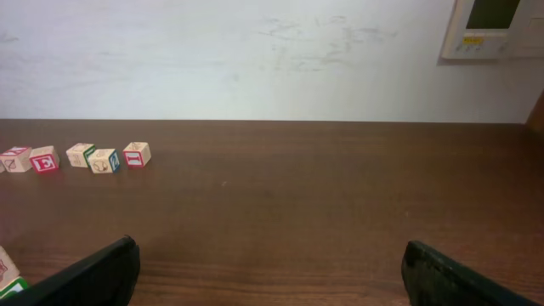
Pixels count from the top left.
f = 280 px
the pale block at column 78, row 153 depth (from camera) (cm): 44.4
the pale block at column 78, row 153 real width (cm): 3.5
